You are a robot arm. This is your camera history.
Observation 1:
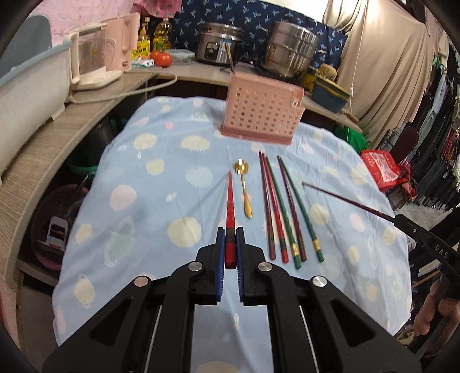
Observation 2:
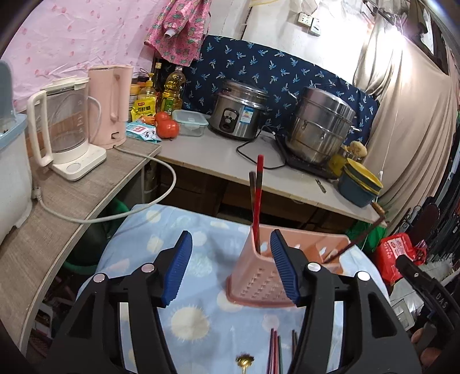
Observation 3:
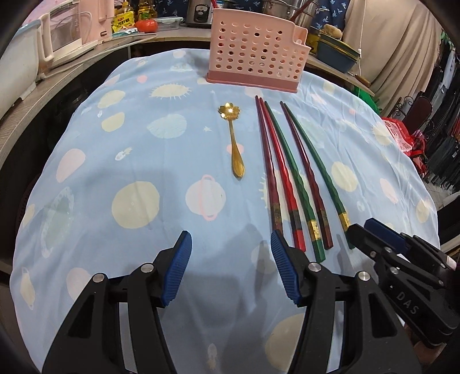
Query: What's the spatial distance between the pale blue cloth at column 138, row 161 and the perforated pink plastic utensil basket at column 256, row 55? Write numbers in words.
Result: two hundred fifty-eight millimetres
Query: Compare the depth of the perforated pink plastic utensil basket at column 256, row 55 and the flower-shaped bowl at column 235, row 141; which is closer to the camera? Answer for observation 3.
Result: the flower-shaped bowl
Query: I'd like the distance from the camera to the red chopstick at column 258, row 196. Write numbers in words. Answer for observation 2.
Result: two hundred sixteen millimetres
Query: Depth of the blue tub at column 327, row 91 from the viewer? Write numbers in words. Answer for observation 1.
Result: six hundred ninety-one millimetres
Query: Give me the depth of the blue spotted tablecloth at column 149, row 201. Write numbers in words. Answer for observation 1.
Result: two hundred forty-three millimetres
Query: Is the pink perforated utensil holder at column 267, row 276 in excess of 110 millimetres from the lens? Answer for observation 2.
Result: yep
